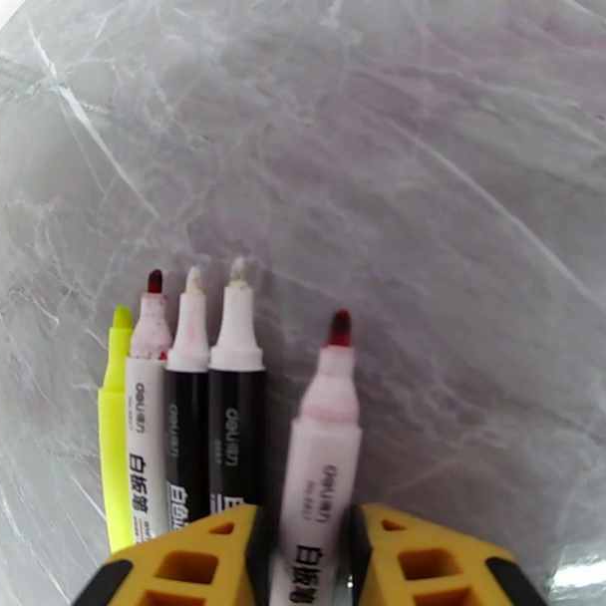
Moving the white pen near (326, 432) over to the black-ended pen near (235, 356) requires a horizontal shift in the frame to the left.
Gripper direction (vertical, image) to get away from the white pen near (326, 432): down.
